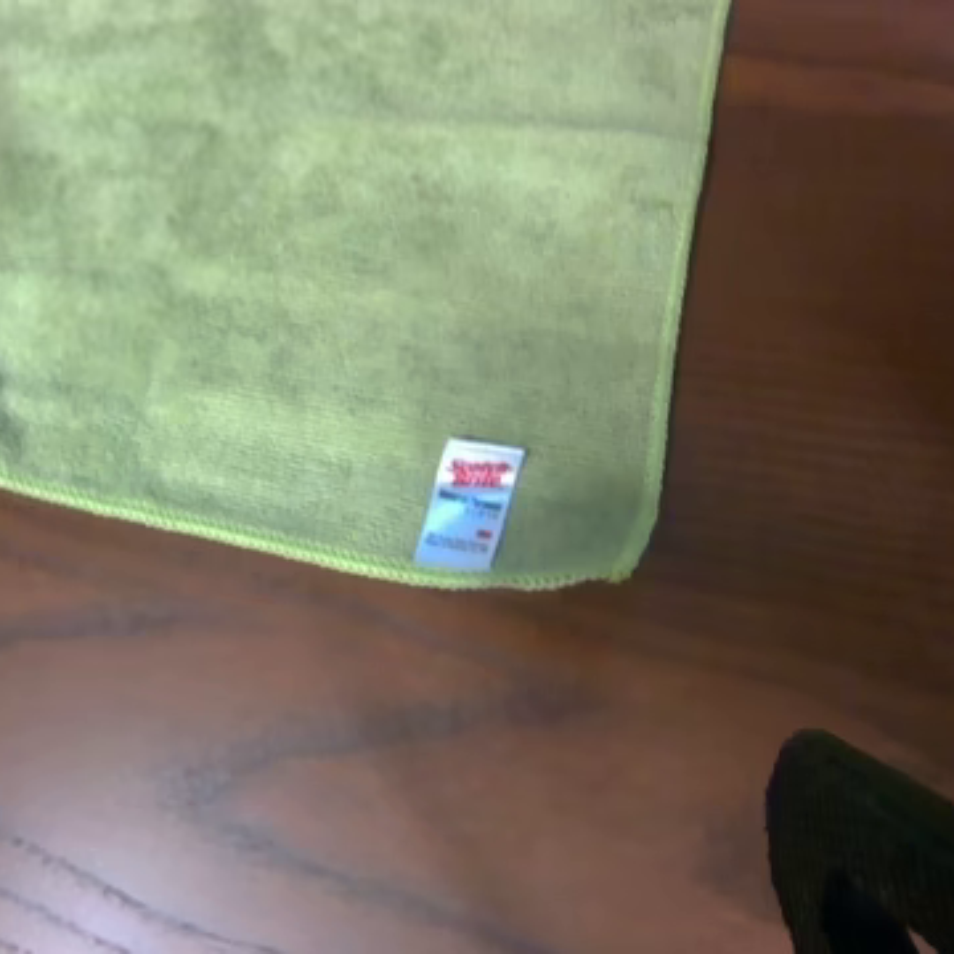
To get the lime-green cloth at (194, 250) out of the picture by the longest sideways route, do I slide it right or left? Right.
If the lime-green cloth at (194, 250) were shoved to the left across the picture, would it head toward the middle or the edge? The edge.
